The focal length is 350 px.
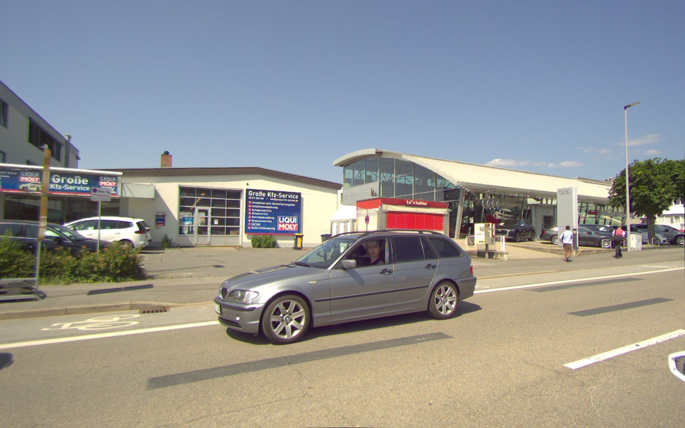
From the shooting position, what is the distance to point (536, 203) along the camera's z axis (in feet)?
102

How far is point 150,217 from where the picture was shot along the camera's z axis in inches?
853

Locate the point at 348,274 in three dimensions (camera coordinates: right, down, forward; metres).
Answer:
(0.05, 0.79, 5.00)

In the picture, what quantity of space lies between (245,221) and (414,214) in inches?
477

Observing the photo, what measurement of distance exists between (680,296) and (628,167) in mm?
24367

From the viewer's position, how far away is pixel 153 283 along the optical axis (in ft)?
30.6

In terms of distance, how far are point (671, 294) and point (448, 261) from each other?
5753 mm

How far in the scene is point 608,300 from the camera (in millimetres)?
7178

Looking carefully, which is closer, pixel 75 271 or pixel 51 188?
pixel 75 271

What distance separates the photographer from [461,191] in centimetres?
2800

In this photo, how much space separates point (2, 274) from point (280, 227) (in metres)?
17.2

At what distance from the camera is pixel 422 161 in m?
30.5

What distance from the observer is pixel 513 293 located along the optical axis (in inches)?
318

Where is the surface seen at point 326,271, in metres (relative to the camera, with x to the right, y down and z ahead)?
(-0.25, 0.75, 4.91)

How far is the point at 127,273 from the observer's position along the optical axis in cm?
966

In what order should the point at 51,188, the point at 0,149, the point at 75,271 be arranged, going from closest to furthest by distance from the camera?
1. the point at 75,271
2. the point at 51,188
3. the point at 0,149

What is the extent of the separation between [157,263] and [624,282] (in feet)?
49.5

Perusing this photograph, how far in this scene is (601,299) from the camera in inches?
286

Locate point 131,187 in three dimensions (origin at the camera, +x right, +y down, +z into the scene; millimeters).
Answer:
(-12147, -1569, 19942)

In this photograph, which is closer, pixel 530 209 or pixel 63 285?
pixel 63 285

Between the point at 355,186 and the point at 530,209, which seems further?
the point at 355,186

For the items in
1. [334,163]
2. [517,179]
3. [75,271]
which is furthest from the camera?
[334,163]

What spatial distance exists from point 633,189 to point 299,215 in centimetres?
2418
